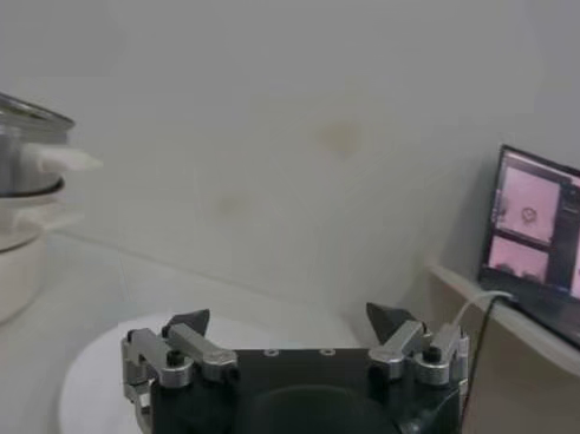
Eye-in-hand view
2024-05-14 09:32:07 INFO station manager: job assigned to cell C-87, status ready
**Question:** In this picture, how far from the camera is pixel x=552, y=80 (cm)? A rough figure will do.
**Answer:** 74

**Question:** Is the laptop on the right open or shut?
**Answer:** The laptop is open, with its screen lit up.

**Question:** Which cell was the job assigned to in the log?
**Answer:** The job was assigned to cell C-87.

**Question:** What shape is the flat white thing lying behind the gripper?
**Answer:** Round

**Question:** Where along the depth axis is the spot seen at x=98, y=376, counting from the camera (cm)? A rough figure will do.
**Answer:** 35

**Question:** what is distance of pixel x=340, y=276 to the camera
I need it in cm. A rough figure will do.
**Answer:** 76

**Question:** Guess how far pixel x=561, y=352 is from the lens. I need it in cm. A rough figure will do.
**Answer:** 44

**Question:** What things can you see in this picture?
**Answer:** Stacked pots, a laptop, a gripper, cables, a flat white disc and a wall

